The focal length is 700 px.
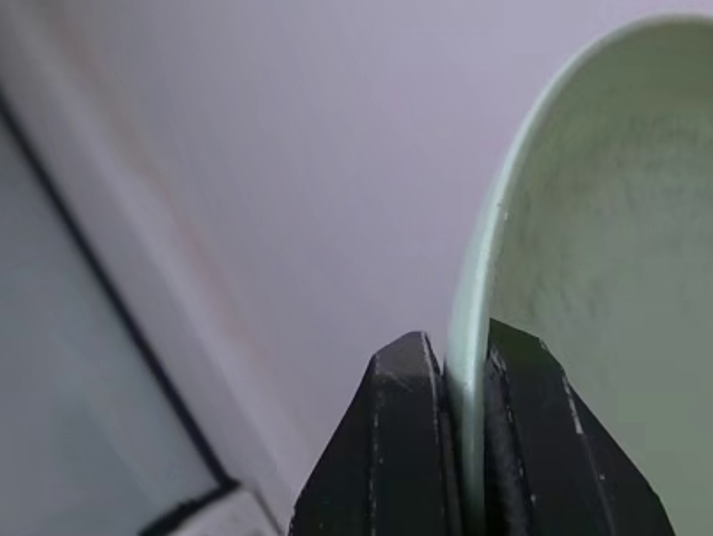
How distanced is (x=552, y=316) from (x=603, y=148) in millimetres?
35

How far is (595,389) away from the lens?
0.126m

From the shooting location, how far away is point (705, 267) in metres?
0.151

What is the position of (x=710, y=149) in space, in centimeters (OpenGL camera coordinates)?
(7.8, 2.6, -15.3)

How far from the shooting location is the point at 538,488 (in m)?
0.063

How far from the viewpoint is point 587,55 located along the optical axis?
119 mm

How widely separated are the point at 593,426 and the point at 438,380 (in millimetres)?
18

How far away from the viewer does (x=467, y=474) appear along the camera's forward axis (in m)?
0.072

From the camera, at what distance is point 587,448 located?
0.067m

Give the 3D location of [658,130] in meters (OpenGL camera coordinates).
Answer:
(0.062, 0.028, -0.143)

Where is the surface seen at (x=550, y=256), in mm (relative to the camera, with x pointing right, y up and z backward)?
(35, 2, -124)

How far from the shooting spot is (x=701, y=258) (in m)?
0.151

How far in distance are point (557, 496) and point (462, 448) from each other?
0.013m

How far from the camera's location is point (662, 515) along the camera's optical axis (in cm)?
6.3

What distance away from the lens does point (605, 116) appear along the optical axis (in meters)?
0.131

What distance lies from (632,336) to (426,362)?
0.235 ft
